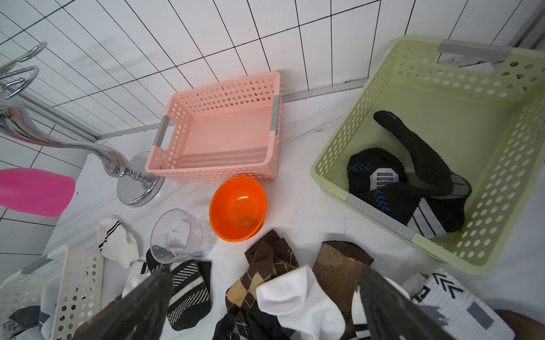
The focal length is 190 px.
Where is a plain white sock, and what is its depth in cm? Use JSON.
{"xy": [292, 298], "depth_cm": 26.2}
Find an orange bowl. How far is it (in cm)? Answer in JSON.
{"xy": [239, 200], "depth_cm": 38.1}
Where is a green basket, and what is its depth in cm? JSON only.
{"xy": [475, 114], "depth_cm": 32.0}
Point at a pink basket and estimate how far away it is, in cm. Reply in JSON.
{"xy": [224, 116], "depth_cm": 52.2}
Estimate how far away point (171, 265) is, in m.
0.37
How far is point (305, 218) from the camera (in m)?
0.35
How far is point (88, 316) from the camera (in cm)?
38.8
